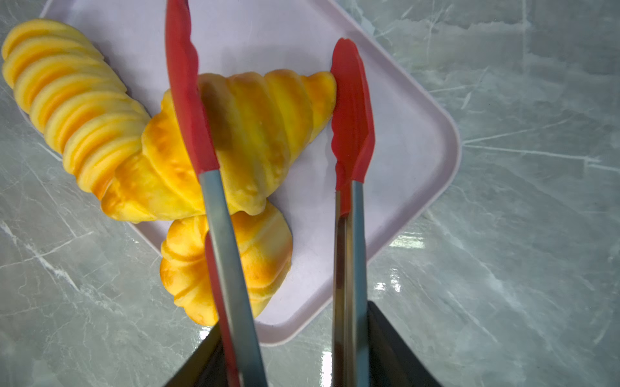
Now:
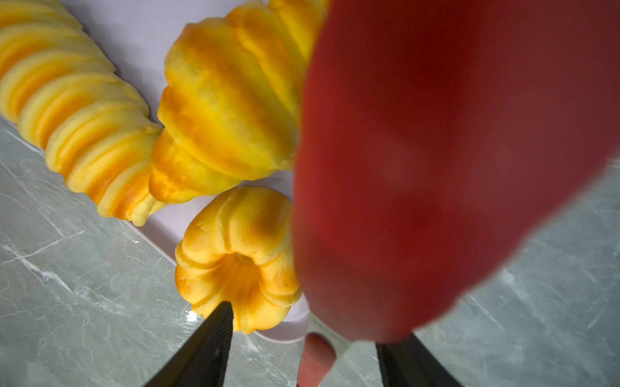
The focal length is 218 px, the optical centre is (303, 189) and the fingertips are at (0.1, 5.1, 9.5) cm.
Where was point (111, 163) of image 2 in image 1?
[112, 163]
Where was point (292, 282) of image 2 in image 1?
[263, 276]
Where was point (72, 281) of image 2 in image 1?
[79, 279]
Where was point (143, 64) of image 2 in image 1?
[150, 85]
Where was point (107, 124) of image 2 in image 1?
[112, 131]
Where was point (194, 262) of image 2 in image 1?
[175, 254]
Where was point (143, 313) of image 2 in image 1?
[138, 313]
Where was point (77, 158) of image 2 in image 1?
[85, 159]
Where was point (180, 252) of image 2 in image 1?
[164, 245]
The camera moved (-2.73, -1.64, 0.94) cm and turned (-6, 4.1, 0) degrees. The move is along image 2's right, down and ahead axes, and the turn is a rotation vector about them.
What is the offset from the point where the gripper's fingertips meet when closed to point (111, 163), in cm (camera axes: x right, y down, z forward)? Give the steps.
Match in image 1: (112, 163)
Lens distortion: small
Corrected for the turn = (112, 163) rotated by (6, -4.1, 0) degrees = (78, 137)
Shift in x = 78 − 111 = -33 px
Pixels from centre = 78 − 303 = -225 px
Depth = (focal length × move right − pixels from centre × move ahead) / shift = (218 × (-2.73) − (-225) × 0.94) / (-33) = (-595.14 − (-211.5)) / (-33) = -383.64 / (-33) = 11.6 cm
Right of the camera = (x − centre x) × depth / focal length = (111 − 303) × 11.6 / 218 = -10.2 cm
Down from the camera = (y − centre y) × depth / focal length = (163 − 189) × 11.6 / 218 = -1.4 cm
From the fingertips = (right, down, depth) − fingertips = (-10.2, -1.4, 11.6) − (0.1, 5.1, 9.5) = (-10.3, -6.5, 2.1) cm
Between the fingers? no
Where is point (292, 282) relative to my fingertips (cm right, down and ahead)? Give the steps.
Match in image 1: (263, 276)
Lens distortion: small
Corrected for the turn = (263, 276) rotated by (6, -4.1, 0) degrees = (248, 252)
Shift in x = 248 − 292 = -44 px
Pixels from centre = 248 − 303 = -55 px
Depth = (focal length × move right − pixels from centre × move ahead) / shift = (218 × (-2.73) − (-55) × 0.94) / (-44) = (-595.14 − (-51.7)) / (-44) = -543.44 / (-44) = 12.4 cm
Right of the camera ≈ -0.6 cm
Down from the camera ≈ 4.9 cm
From the fingertips = (right, down, depth) − fingertips = (-0.6, 4.9, 12.4) − (0.1, 5.1, 9.5) = (-0.7, -0.2, 2.9) cm
Between the fingers? no
